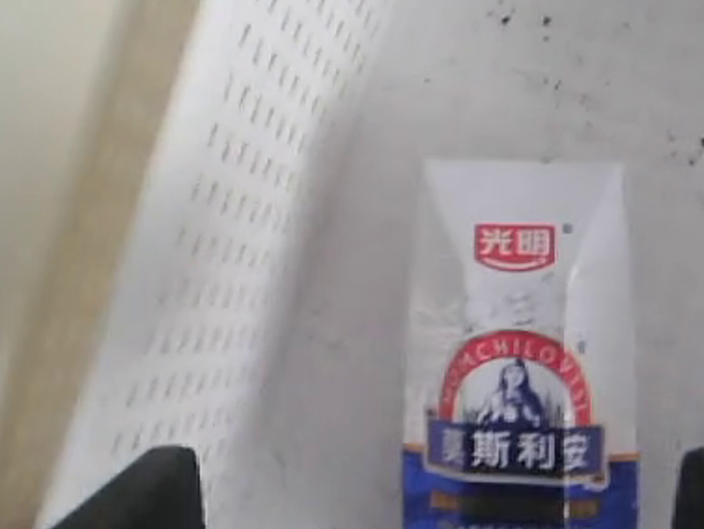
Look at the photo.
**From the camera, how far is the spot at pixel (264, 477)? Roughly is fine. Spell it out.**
Twenty-five centimetres

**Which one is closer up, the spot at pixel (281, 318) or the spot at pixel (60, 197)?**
The spot at pixel (60, 197)

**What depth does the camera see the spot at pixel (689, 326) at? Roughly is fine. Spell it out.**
Twenty-two centimetres

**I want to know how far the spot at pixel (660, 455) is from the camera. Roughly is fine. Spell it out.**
Twenty-two centimetres

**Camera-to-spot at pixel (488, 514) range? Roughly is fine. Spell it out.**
Nineteen centimetres

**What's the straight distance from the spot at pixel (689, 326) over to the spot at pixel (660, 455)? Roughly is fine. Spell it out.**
Three centimetres

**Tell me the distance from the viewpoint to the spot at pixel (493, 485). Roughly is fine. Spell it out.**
Nineteen centimetres

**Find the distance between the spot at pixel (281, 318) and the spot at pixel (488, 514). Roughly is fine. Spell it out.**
Eight centimetres

